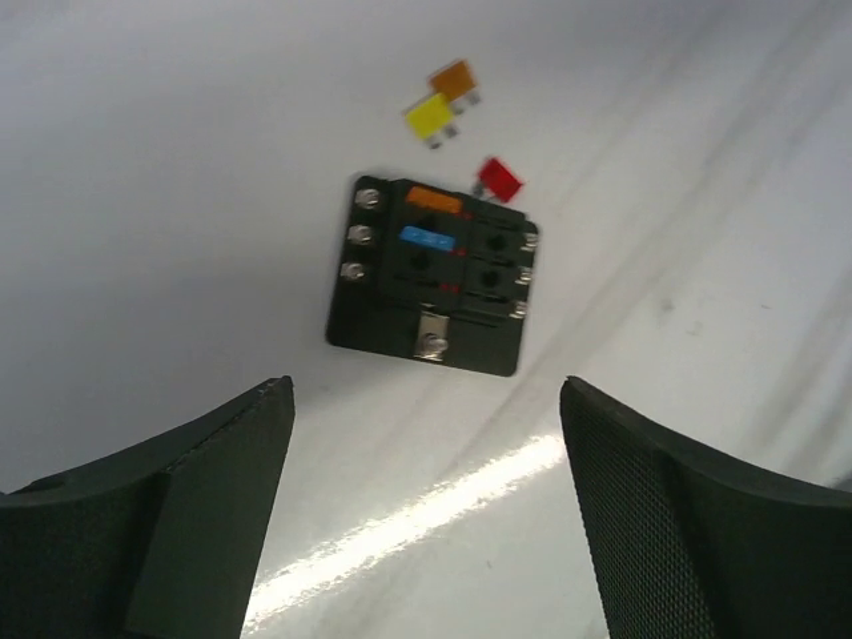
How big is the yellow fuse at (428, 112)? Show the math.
Actual span ≈ 1.5 cm
Opposite edges: (420, 101), (441, 132)
Apparent span = √((441 − 420)² + (132 − 101)²) = 37 px
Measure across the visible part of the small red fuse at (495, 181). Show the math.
Actual span ≈ 1.9 cm
Opposite edges: (481, 170), (514, 196)
Apparent span = √((514 − 481)² + (196 − 170)²) = 42 px
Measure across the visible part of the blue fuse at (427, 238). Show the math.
Actual span ≈ 2.0 cm
Opposite edges: (400, 231), (453, 245)
Apparent span = √((453 − 400)² + (245 − 231)²) = 55 px
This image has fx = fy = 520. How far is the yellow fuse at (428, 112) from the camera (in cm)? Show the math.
Distance = focal length × actual span / apparent span = 520 × 1.5 / 37 = 21.1 cm
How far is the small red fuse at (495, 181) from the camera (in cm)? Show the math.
Distance = focal length × actual span / apparent span = 520 × 1.9 / 42 = 23.5 cm
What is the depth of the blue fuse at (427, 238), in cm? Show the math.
Distance = focal length × actual span / apparent span = 520 × 2.0 / 55 = 18.9 cm
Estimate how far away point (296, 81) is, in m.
0.208
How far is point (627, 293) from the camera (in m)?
0.255
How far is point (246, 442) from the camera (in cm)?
11.5
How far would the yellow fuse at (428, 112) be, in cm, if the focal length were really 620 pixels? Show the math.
Distance = focal length × actual span / apparent span = 620 × 1.5 / 37 = 25.1 cm
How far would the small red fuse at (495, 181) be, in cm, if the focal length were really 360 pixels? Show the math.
Distance = focal length × actual span / apparent span = 360 × 1.9 / 42 = 16.3 cm
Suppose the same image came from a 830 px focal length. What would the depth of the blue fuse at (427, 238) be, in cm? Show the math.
Distance = focal length × actual span / apparent span = 830 × 2.0 / 55 = 30.2 cm
